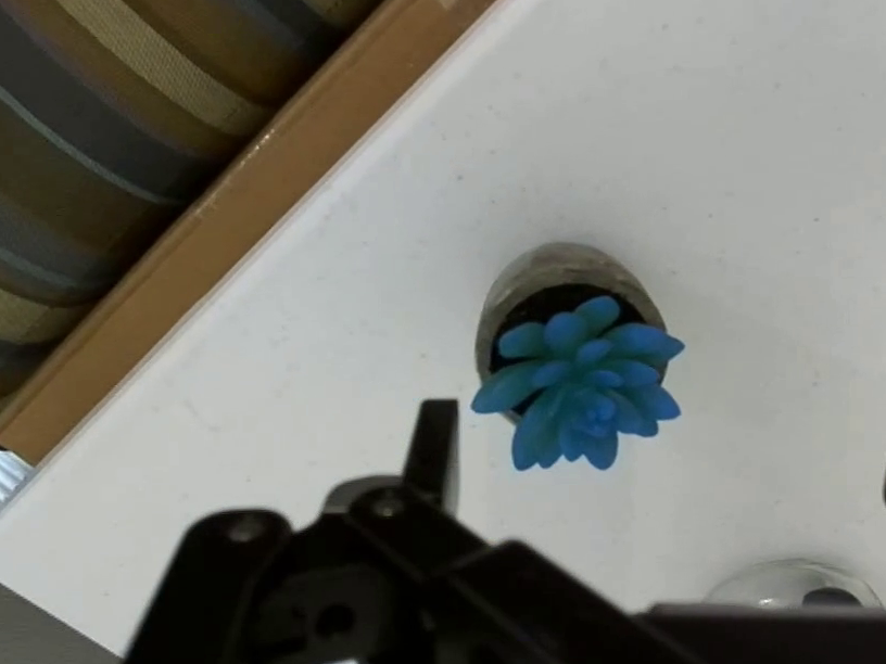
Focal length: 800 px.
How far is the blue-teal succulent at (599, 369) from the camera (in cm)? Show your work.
Real size ≈ 5.1 cm
Endpoints: (515, 429), (657, 328)
Size in pixels = √((657 - 515)² + (429 - 328)²) = 174 px
Depth = focal length · real size / size in pixels = 800 · 5.1 / 174 = 23.4 cm
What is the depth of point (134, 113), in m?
0.314
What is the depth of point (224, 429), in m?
0.319
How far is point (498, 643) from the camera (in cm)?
8.5
